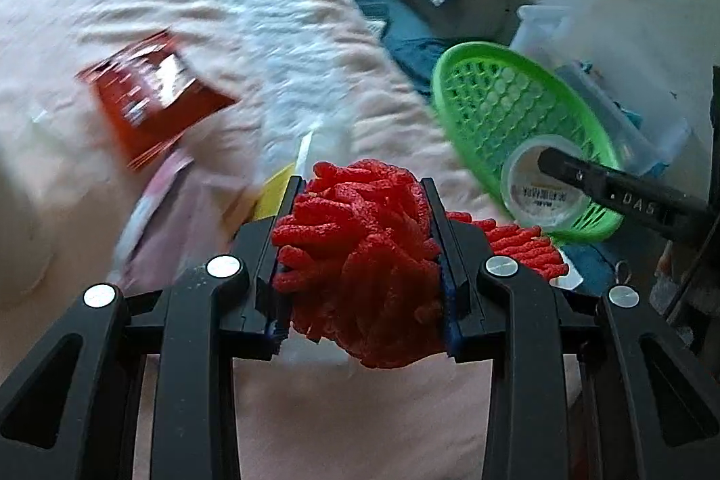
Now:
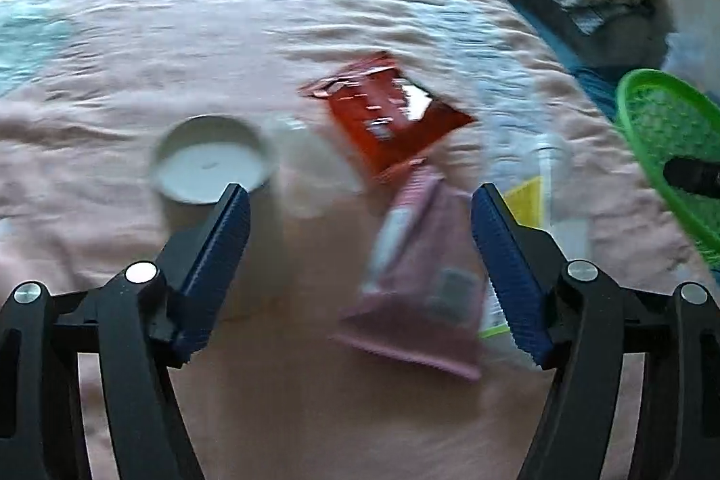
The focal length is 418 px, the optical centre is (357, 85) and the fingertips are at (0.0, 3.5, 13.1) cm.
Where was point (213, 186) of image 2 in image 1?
out of view
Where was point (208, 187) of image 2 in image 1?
out of view
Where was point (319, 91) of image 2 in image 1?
[91, 75]
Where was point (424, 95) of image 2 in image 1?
[187, 76]
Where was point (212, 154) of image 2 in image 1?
out of view
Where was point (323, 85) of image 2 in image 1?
[97, 69]
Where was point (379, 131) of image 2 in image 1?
[134, 116]
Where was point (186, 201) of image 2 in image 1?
out of view
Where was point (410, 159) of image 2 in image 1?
[164, 144]
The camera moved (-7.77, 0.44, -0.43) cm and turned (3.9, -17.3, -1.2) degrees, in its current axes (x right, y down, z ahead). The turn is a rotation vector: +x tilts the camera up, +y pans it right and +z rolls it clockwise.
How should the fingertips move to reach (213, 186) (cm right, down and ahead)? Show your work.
Same point in image 1: out of view, so can't triangulate
Depth by eye ≈ 15.3 cm
Right of the camera ≈ -5.6 cm
Down from the camera ≈ 4.0 cm
From the fingertips = (right, down, depth) - fingertips = (-5.6, 4.0, 15.3) - (0.0, 3.5, 13.1) = (-5.6, 0.5, 2.2) cm
Between the fingers? no
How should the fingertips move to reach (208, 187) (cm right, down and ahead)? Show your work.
Same point in image 1: out of view, so can't triangulate
Depth by eye ≈ 15.2 cm
Right of the camera ≈ -5.8 cm
Down from the camera ≈ 4.0 cm
From the fingertips = (right, down, depth) - fingertips = (-5.8, 4.0, 15.2) - (0.0, 3.5, 13.1) = (-5.8, 0.5, 2.1) cm
Between the fingers? no
